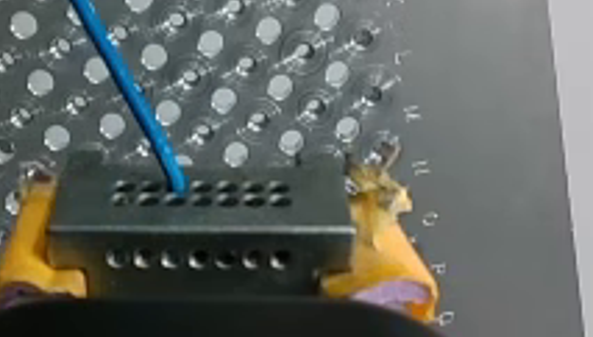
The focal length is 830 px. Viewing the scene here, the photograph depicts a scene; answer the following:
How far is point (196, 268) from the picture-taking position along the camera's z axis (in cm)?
12.2

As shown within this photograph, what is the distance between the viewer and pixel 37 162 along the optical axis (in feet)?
0.944

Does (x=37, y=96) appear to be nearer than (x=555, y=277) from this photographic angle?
Yes

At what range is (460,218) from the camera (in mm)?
313

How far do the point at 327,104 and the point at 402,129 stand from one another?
28 millimetres

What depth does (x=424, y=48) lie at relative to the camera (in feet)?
0.961

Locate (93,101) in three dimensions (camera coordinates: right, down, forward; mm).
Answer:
(-70, -23, 284)

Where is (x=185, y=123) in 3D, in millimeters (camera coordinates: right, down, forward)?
(-39, -16, 290)

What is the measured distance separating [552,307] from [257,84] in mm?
141

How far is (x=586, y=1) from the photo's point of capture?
0.306 metres

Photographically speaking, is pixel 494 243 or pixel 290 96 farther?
pixel 494 243

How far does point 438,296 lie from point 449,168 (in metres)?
0.050

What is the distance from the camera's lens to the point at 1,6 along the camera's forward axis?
271 mm

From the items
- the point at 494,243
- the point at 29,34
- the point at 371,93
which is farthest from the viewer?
the point at 494,243

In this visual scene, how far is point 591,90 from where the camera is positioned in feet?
1.035

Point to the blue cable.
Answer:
(90, 29)

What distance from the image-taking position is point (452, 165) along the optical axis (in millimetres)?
307

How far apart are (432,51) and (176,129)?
92 millimetres
